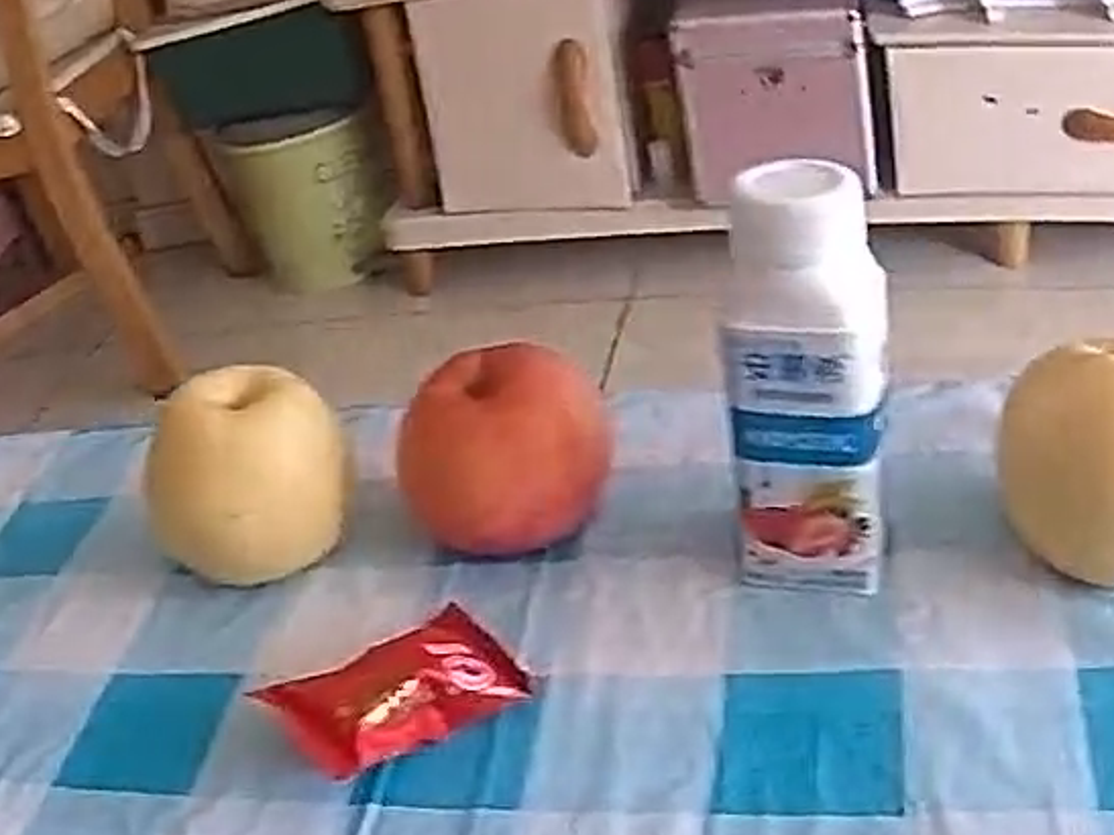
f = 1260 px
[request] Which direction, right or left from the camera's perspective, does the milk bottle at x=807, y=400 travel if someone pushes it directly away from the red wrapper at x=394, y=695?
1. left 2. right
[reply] 2
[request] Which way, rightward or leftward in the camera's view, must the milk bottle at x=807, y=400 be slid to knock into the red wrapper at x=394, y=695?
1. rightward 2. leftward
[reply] 2
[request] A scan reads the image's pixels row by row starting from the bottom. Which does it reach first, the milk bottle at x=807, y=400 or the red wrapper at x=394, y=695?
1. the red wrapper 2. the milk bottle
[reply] 1
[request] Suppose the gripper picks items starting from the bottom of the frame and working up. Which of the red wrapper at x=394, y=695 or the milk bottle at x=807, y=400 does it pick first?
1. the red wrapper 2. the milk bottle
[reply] 1
